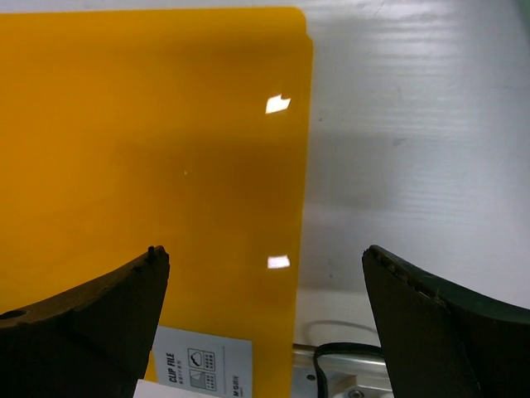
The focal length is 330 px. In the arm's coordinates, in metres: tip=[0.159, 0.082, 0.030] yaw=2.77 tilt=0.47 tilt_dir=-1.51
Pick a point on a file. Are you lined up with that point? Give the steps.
File: at (148, 166)
Spot straight below the gripper: (279, 216)
Offset right in the picture ≈ -0.074 m
Offset up in the picture ≈ 0.027 m
Picture right, in the arm's axes = (cos(yaw), sin(yaw)) = (cos(2.77), sin(2.77)) = (-0.932, 0.363)
Picture up, in the arm's axes = (-sin(yaw), cos(yaw)) = (-0.363, -0.932)
Move = offset right × picture right + offset up × picture up = -0.074 × (-0.932, 0.363) + 0.027 × (-0.363, -0.932) = (0.059, -0.052) m
Target = tip + move = (0.159, 0.082) + (0.059, -0.052) = (0.218, 0.030) m
Distance to move = √(0.059² + (-0.052)²) = 0.079 m
Lined up (within 0.02 m)? 0.079 ≥ 0.02, so no
